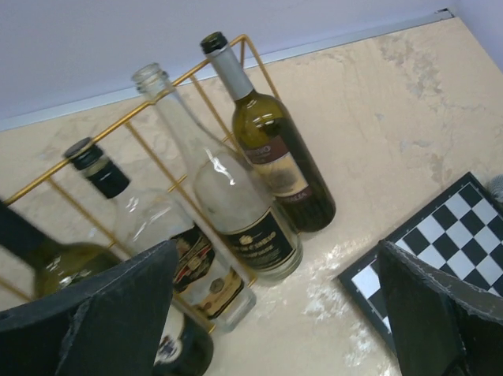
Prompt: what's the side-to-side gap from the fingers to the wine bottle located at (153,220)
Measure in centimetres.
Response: left by 12.9 centimetres

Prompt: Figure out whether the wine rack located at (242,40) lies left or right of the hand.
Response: left

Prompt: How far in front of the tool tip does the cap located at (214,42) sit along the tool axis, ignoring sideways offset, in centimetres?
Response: 25.9 centimetres

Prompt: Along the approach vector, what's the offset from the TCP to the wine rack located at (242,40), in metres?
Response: 0.311 metres

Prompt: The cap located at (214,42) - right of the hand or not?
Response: no

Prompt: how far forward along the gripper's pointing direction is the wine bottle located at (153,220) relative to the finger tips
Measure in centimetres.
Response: 11.6 centimetres

